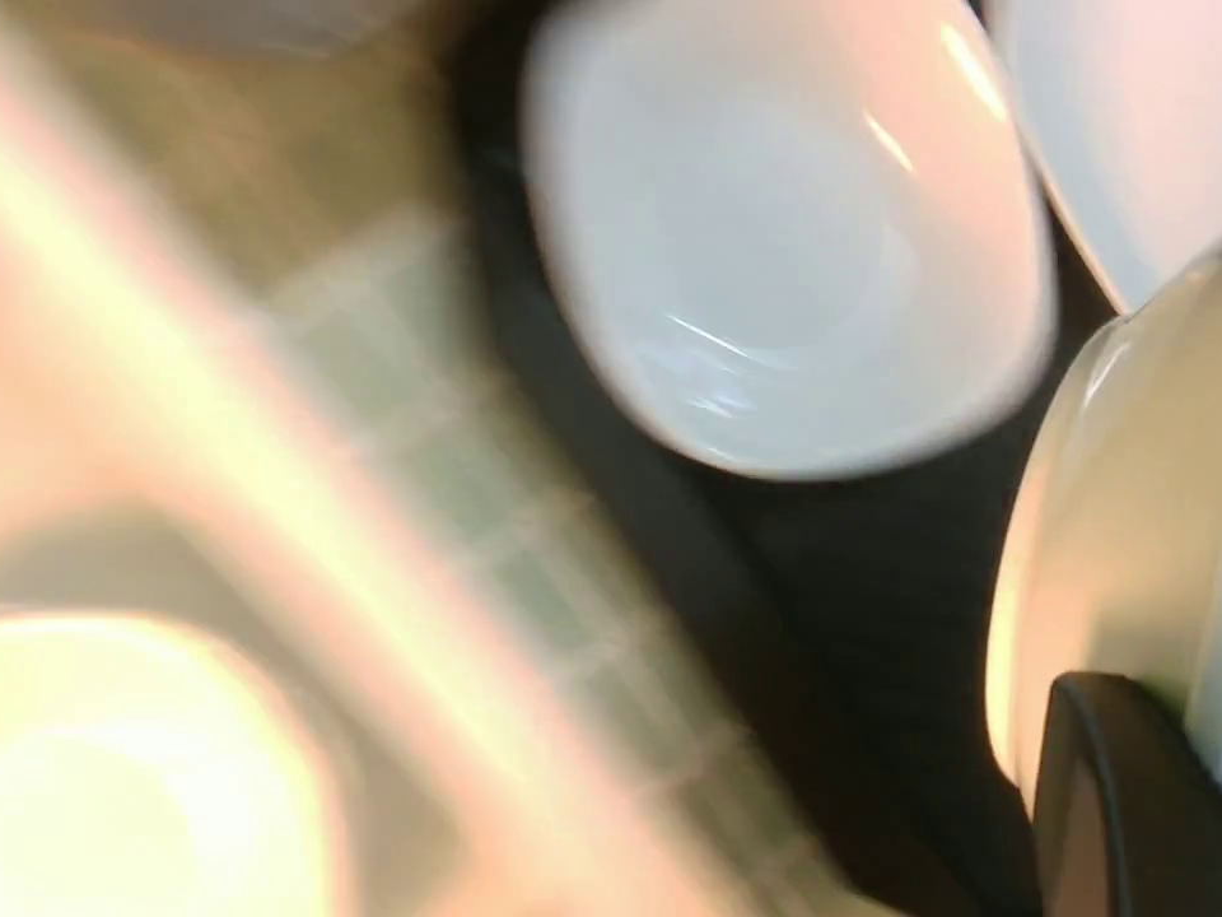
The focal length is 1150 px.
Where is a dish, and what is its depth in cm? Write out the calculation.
Position in the image: (789, 220)
Edge pixels: (540, 239), (1048, 239)
Span in pixels = 1048 - 540 = 508 px
Real span ~ 14.2 cm
Distance from the camera = focal length * real span / span in pixels = 1150 * 14.2 / 508 = 32.1 cm
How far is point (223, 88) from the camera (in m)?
0.293
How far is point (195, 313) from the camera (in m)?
0.298
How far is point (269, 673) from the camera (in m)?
0.299
